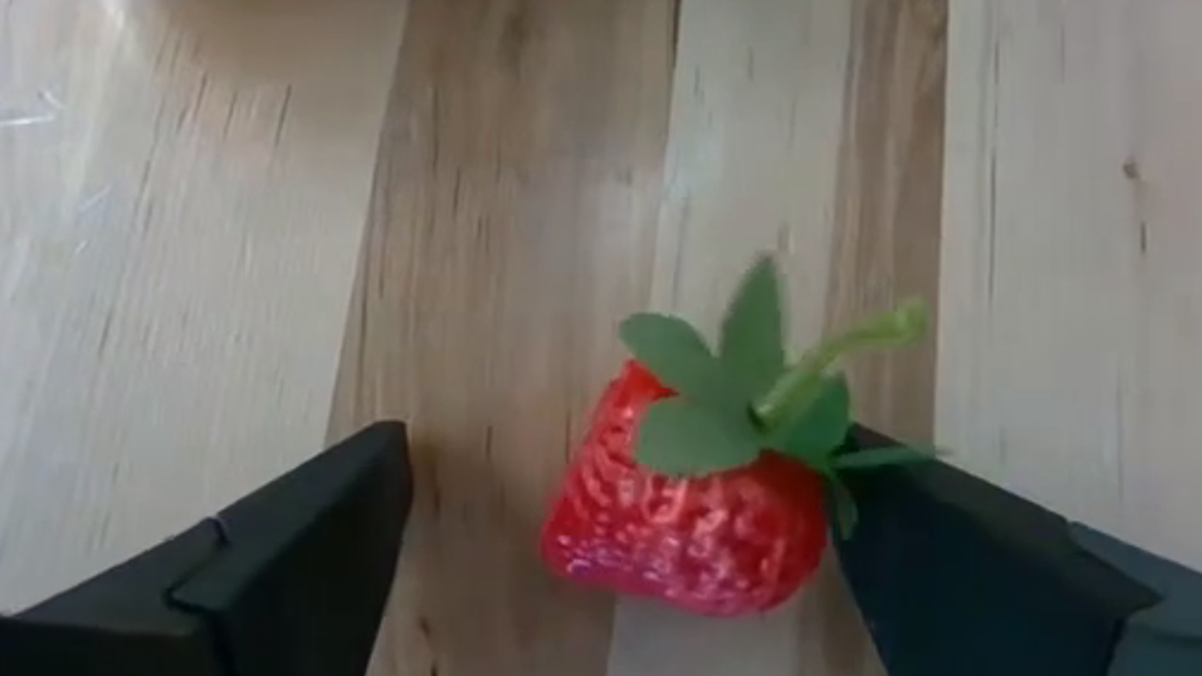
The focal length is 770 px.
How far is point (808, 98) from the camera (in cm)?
12.0
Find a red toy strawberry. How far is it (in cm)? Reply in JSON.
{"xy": [689, 522], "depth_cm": 8.6}
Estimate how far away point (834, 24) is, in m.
0.122
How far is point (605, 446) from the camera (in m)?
0.090
